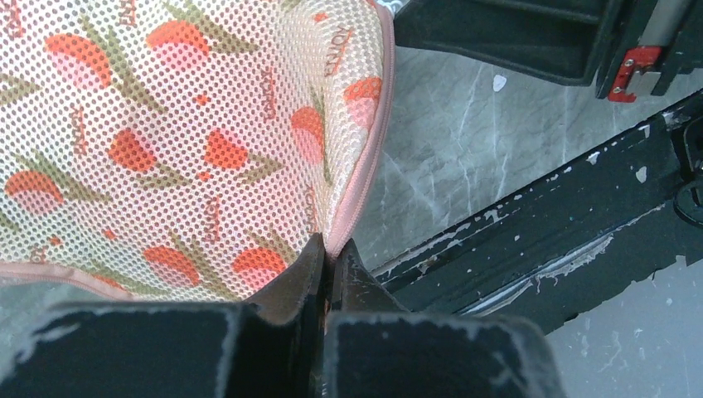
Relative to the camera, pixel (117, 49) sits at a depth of 16.5 cm.
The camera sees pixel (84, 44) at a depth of 16.2 cm.
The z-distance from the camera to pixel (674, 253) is 27.0 cm.
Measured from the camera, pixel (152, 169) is 17.4 cm away.
